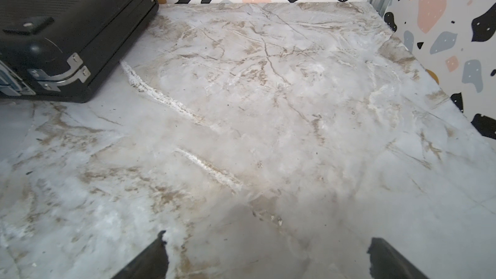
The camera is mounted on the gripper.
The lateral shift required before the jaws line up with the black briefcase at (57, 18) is 192 millimeters to the left.
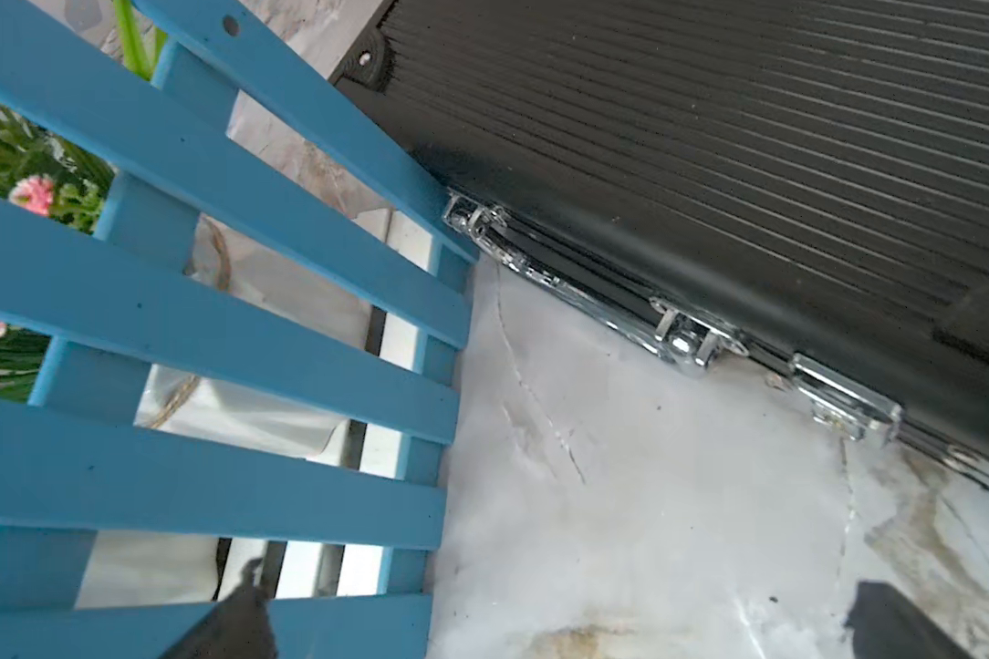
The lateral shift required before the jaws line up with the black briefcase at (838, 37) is 78 millimeters to the right.
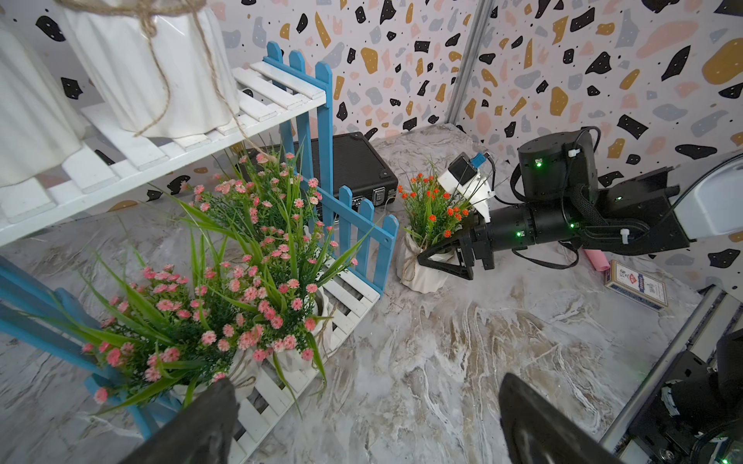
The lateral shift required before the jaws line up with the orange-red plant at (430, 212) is 89 millimeters to the right.
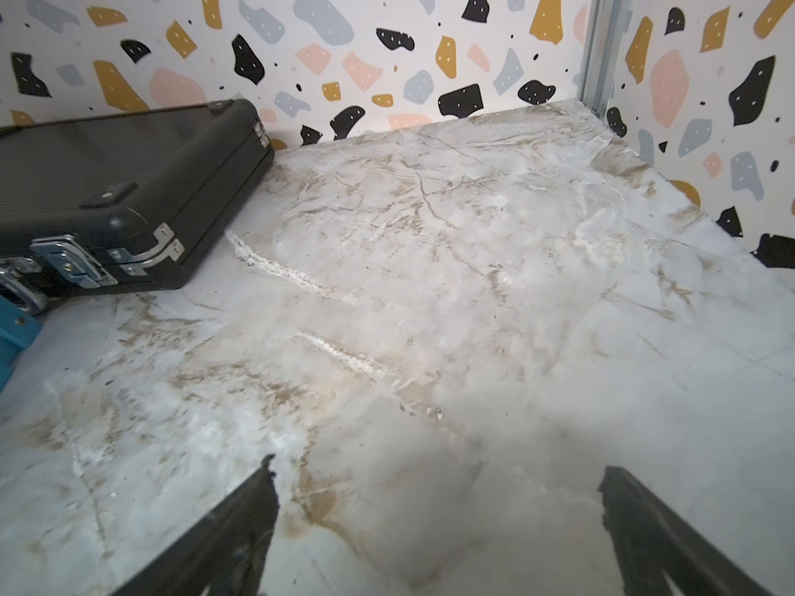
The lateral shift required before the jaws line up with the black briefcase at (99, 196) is 228 millimeters to the left.
